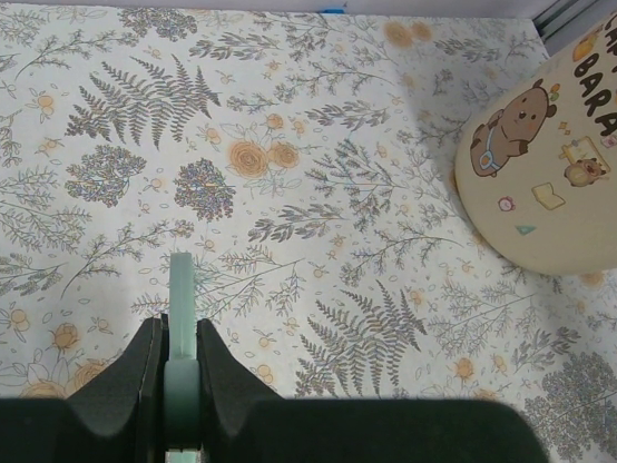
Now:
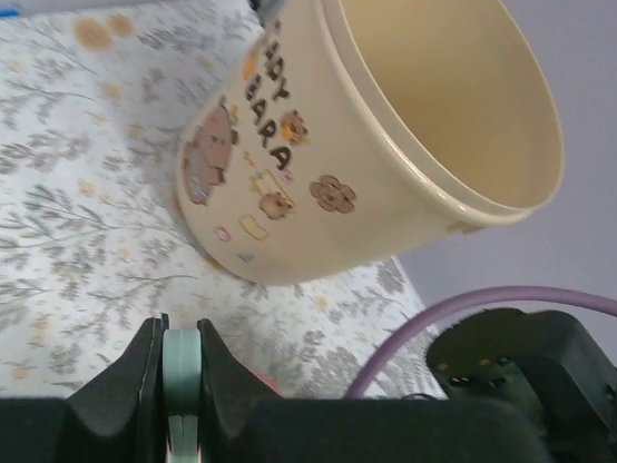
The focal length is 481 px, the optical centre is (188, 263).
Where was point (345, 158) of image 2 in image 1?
out of view
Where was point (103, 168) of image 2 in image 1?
[396, 139]
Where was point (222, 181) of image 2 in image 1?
[523, 152]
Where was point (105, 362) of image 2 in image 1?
[381, 288]
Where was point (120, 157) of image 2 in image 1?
[410, 133]
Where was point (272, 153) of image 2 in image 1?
[598, 120]
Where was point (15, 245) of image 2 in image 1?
[326, 179]
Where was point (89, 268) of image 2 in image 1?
[377, 212]
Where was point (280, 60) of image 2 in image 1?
out of view
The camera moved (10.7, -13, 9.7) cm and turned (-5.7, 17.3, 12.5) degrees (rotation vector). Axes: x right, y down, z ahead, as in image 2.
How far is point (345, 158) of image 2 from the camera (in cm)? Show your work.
Same point in image 1: out of view, so can't triangulate
Estimated depth ≈ 29.6 cm
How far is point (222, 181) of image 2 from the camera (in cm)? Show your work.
Same point in image 1: (523, 152)
Lens distortion: small
Corrected for the turn = (523, 152) rotated by (5.7, -17.3, -12.5) degrees = (316, 71)
Shift in y = 71 - 181 = -110 px
Pixels from centre = 71 - 263 = -192 px
Depth = (focal length · move down - pixels from centre · move ahead) / shift = (481 · (-13) - (-192) · 9.7) / (-110) = (-6253 - (-1862.4)) / (-110) = -4390.6 / (-110) = 39.9 cm
